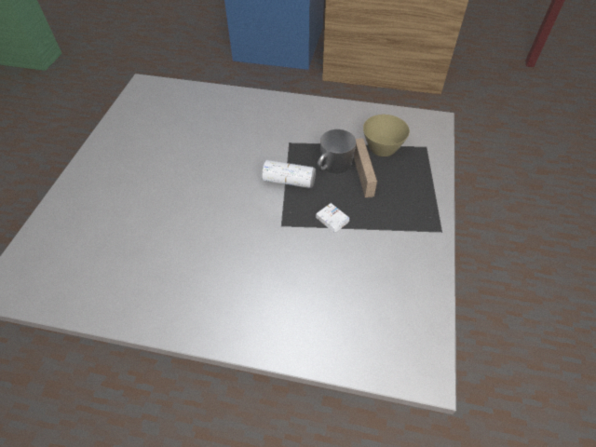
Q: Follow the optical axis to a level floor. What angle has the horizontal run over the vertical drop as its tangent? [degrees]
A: 38
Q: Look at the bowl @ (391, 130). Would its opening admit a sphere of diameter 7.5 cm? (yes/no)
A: Yes
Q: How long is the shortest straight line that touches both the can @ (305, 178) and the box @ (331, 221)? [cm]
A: 7.1
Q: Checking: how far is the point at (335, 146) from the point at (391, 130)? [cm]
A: 16.9
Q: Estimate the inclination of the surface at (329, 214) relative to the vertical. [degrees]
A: 90
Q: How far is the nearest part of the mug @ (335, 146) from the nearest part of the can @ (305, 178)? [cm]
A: 0.9
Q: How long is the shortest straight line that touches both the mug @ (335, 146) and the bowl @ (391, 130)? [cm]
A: 3.8
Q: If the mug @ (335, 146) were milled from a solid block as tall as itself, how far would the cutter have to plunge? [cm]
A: 7.6
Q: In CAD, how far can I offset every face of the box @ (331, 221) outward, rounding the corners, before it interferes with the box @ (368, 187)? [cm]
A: 8.8
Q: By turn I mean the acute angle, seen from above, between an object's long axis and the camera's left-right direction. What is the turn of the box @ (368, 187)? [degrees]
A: 83
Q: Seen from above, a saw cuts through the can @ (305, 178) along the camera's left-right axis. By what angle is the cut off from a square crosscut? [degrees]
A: 77
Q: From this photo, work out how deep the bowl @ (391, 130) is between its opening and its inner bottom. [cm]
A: 5.8
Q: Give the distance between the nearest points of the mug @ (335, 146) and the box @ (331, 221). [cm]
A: 10.6
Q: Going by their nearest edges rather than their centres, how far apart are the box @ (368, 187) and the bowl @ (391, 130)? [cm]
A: 0.8
